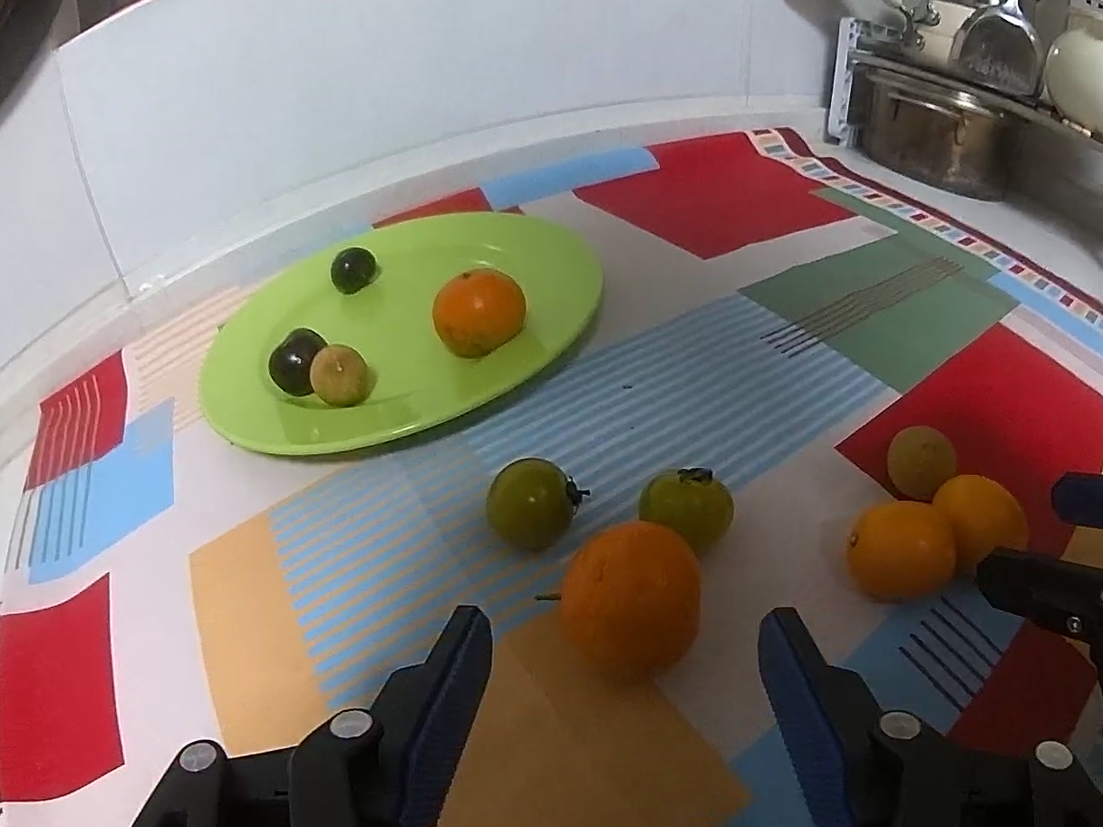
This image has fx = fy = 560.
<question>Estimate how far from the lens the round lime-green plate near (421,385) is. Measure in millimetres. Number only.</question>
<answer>226</answer>
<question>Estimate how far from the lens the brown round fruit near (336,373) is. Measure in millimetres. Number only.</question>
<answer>206</answer>
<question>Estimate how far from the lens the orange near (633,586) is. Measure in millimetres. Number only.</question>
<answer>128</answer>
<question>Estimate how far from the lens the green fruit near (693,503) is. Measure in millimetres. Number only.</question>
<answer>160</answer>
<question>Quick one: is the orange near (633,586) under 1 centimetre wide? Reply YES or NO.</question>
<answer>NO.</answer>
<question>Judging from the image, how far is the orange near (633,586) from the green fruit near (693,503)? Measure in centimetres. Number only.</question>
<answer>4.1</answer>
